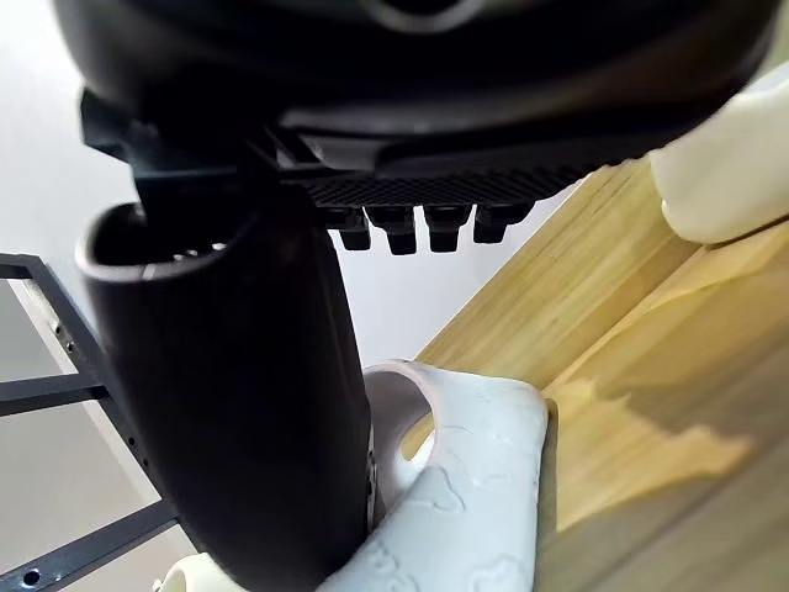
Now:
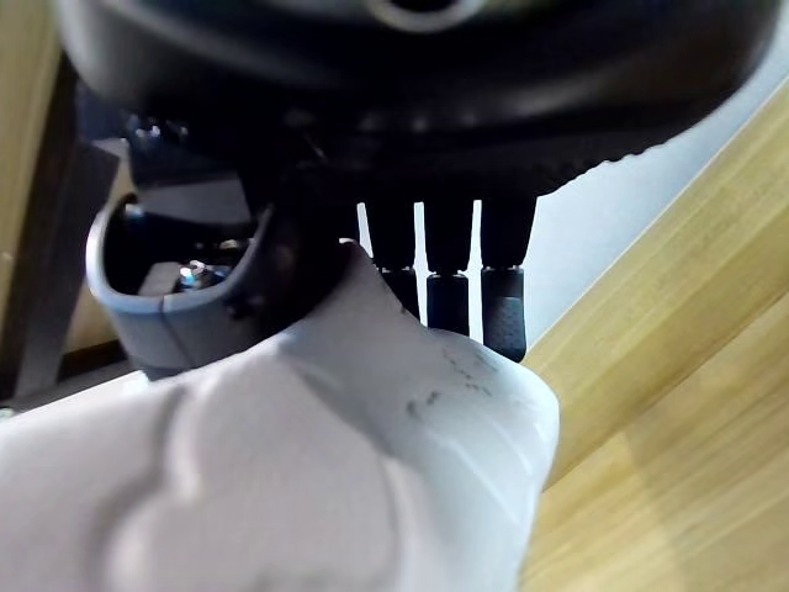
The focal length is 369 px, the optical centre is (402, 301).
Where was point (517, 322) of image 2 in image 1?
out of view
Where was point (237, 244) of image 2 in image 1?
moved
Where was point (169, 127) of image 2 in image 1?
on the gripper
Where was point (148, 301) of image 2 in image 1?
moved
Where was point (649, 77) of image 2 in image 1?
on the gripper
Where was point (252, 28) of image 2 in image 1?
on the gripper
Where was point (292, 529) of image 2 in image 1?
out of view
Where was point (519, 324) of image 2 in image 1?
out of view
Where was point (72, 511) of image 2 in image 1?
out of view
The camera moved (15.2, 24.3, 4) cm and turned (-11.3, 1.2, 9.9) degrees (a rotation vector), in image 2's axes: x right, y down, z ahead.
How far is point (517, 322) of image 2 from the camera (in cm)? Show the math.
Same point in image 1: out of view, so can't triangulate
Depth by eye ≈ 12.0 cm
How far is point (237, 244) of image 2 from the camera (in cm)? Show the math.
Same point in image 1: it moved, so can't triangulate
Depth by eye ≈ 6.0 cm
